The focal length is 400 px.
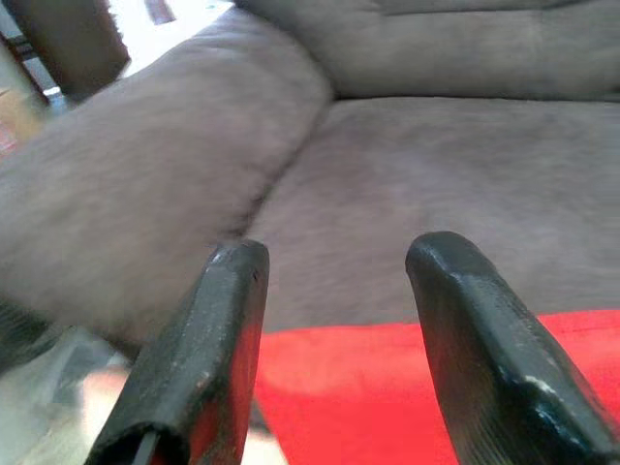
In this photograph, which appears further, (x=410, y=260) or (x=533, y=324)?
(x=410, y=260)

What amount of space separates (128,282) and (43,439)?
0.691 m

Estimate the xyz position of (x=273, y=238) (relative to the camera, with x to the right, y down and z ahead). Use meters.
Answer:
(-0.045, 0.009, 0.460)

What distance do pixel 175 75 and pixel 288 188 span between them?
216mm

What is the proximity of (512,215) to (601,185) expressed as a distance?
115 mm

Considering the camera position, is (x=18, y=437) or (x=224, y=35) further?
(x=18, y=437)

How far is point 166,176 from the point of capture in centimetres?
41.3

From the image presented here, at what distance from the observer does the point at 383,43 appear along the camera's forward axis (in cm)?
62.1

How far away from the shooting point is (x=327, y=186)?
0.503 meters

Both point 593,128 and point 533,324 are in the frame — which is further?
point 593,128

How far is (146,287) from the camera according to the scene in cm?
36.1

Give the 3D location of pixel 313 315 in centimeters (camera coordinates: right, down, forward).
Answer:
(0.1, 8.3, 39.0)

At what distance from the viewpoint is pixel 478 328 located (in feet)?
0.211

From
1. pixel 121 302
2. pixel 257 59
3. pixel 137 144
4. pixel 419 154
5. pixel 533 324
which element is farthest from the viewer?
pixel 257 59

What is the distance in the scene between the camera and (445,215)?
16.84 inches

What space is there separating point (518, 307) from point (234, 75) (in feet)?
1.848

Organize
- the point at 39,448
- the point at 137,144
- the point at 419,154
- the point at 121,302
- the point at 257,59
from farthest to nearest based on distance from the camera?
1. the point at 39,448
2. the point at 257,59
3. the point at 419,154
4. the point at 137,144
5. the point at 121,302

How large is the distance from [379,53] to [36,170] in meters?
0.504

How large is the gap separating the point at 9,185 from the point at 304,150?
1.171 ft

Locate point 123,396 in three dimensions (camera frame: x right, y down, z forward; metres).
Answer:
(-0.028, 0.025, 0.058)

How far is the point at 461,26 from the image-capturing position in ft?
1.906

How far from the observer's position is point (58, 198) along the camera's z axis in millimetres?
363

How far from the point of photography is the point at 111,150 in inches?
16.13
